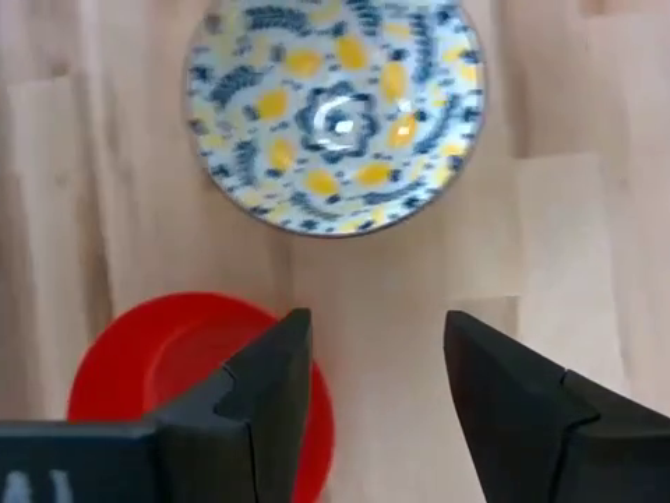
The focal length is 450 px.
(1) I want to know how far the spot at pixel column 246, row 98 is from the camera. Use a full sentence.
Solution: The estimated depth of the spot at pixel column 246, row 98 from the camera is 213 mm.
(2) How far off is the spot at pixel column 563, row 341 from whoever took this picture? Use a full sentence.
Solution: Measured from the camera, the spot at pixel column 563, row 341 is 243 mm away.
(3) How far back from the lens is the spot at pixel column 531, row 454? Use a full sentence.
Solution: The depth of the spot at pixel column 531, row 454 is 67 mm.
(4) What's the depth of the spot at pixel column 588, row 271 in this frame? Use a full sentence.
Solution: From where the picture was taken, the spot at pixel column 588, row 271 is about 242 mm away.
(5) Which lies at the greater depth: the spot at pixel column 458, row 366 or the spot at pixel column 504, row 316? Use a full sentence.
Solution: For the spot at pixel column 458, row 366 versus the spot at pixel column 504, row 316, the deeper object is the spot at pixel column 504, row 316.
